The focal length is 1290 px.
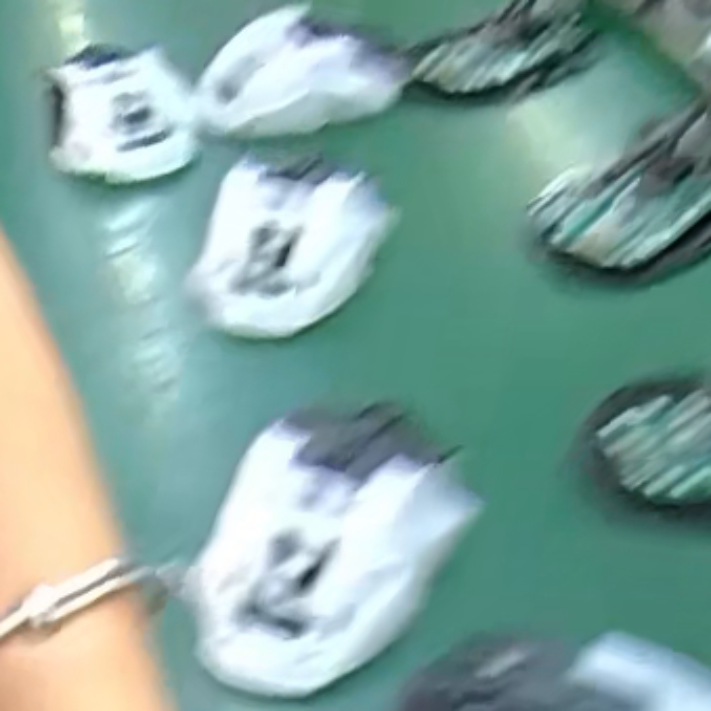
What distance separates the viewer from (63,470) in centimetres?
25.1

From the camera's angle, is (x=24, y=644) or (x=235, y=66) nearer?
(x=24, y=644)

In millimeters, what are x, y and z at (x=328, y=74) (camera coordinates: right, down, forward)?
(-14, -137, 636)

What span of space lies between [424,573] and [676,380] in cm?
12.6

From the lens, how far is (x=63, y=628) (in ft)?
0.75

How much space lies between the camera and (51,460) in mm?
251

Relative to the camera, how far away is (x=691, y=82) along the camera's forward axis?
64.0 centimetres

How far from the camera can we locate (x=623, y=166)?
0.58 metres

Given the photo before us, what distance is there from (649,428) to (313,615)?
0.14 meters

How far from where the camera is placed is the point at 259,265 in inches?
20.49

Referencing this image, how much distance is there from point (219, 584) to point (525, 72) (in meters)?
0.39

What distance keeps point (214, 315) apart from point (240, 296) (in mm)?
13

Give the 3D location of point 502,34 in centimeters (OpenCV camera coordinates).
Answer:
(7.6, -16.8, 69.5)

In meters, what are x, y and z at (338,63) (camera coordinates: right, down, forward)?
(-0.009, -0.142, 0.634)

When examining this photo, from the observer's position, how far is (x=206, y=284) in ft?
1.73

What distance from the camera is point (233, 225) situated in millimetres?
535

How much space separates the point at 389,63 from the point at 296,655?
37.3cm

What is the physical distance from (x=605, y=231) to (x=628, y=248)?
1.6 cm

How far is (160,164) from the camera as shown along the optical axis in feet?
1.98
